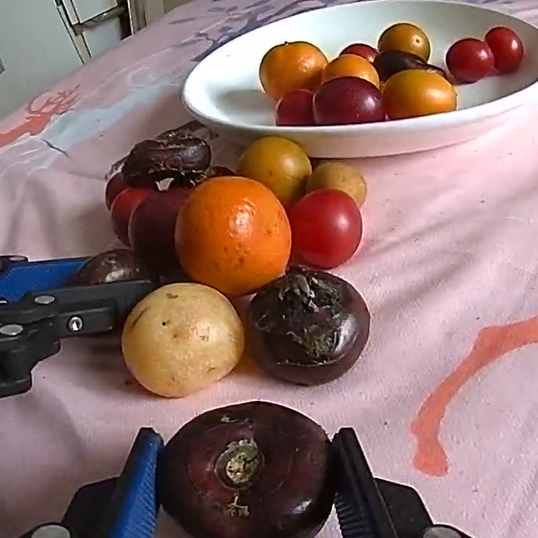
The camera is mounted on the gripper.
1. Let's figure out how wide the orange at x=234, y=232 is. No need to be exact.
To fit around the orange at x=234, y=232, the fingers should spread 41 mm.
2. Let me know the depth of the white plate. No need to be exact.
The depth of the white plate is 354 mm.
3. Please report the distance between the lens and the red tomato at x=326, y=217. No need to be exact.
The red tomato at x=326, y=217 is at a depth of 200 mm.
